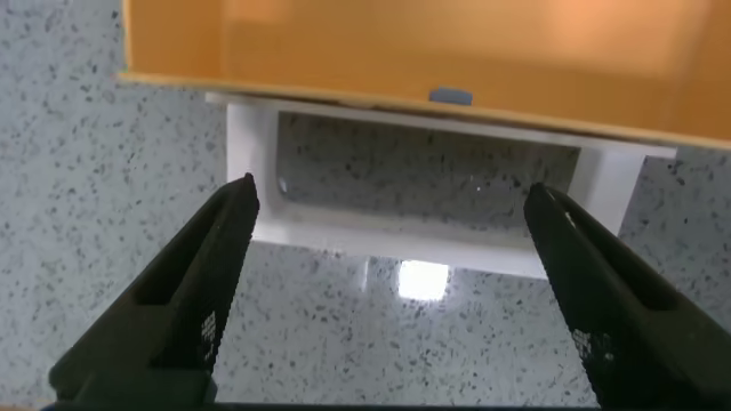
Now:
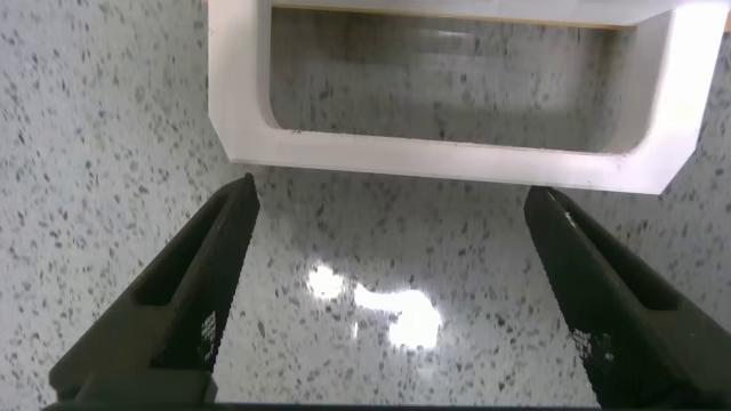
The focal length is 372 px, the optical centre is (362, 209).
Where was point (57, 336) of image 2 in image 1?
[91, 191]
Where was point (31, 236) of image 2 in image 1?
[63, 90]
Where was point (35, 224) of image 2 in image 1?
[67, 77]
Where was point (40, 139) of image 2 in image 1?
out of view
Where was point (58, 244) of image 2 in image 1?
[89, 99]
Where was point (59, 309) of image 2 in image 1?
[92, 165]
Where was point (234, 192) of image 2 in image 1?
on the gripper
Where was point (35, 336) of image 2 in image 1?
[72, 191]
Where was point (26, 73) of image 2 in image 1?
out of view
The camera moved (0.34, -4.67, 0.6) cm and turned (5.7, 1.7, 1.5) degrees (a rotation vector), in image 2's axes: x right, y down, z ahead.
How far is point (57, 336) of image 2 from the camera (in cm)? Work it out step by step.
Match in image 1: (91, 191)
Lens distortion: small
Corrected for the turn = (91, 191) rotated by (-5.7, -1.7, -1.5) degrees = (74, 235)
Disparity in y = 235 - 336 = -101 px
Pixels from centre = 235 - 209 = 26 px
Depth = (focal length × move down - pixels from centre × move ahead) / disparity = (372 × (-4.67) - 26 × 0.6) / (-101) = (-1737.24 - 15.6) / (-101) = -1752.84 / (-101) = 17.4 cm
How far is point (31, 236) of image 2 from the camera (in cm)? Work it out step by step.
Match in image 1: (63, 90)
Lens distortion: small
Corrected for the turn = (63, 90) rotated by (-5.7, -1.7, -1.5) degrees = (50, 135)
Disparity in y = 135 - 236 = -101 px
Pixels from centre = 135 - 209 = -74 px
Depth = (focal length × move down - pixels from centre × move ahead) / disparity = (372 × (-4.67) - (-74) × 0.6) / (-101) = (-1737.24 - (-44.4)) / (-101) = -1692.84 / (-101) = 16.8 cm
